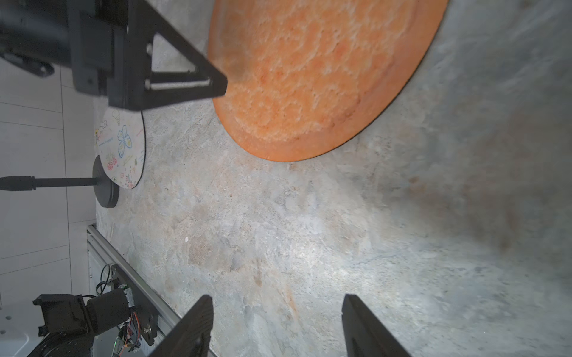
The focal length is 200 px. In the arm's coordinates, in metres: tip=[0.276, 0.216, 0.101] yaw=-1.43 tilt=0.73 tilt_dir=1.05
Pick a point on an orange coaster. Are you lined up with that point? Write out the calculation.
Orange coaster: pixel (318, 62)
Going straight down, the gripper lands at: (340, 247)
Gap right in the picture ≈ -0.019 m
Gap up in the picture ≈ 0.143 m
Picture right, in the arm's axes = (cos(yaw), sin(yaw)) = (cos(-1.43), sin(-1.43)) = (0.140, -0.990)
Picture up, in the arm's axes = (-sin(yaw), cos(yaw)) = (0.990, 0.140)
Move = gap right · picture right + gap up · picture up = -0.019 · (0.140, -0.990) + 0.143 · (0.990, 0.140) = (0.139, 0.039) m
New position = tip + move = (0.276, 0.216) + (0.139, 0.039) = (0.415, 0.255) m
Length of the move = √(0.139² + 0.039²) = 0.144 m
Lined up (within 0.02 m)? 0.144 ≥ 0.02, so no
